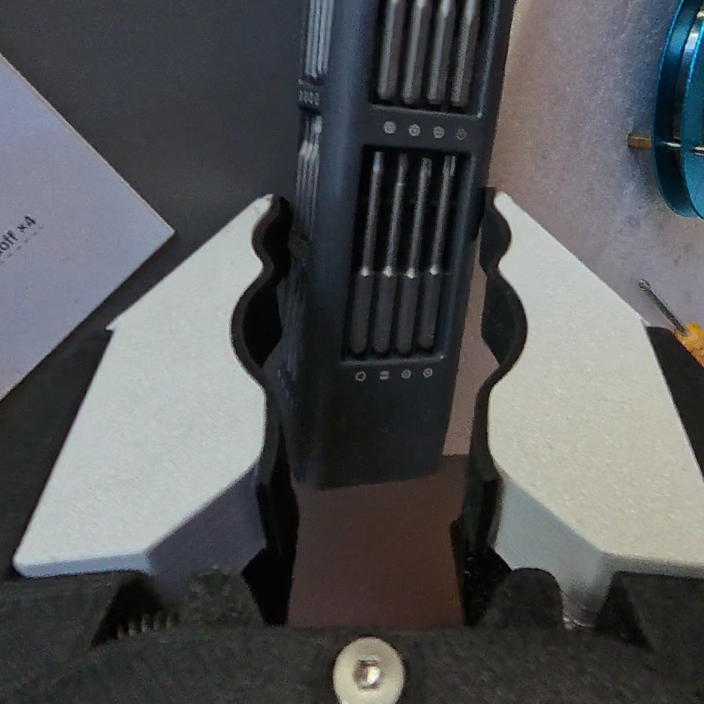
camera-nearest of pixel [103, 445] and pixel [638, 117]: pixel [103, 445]
pixel [492, 50] distance from pixel [549, 37] (cm): 9
3D distance between pixel [106, 525] and pixel [638, 117] (cm): 25
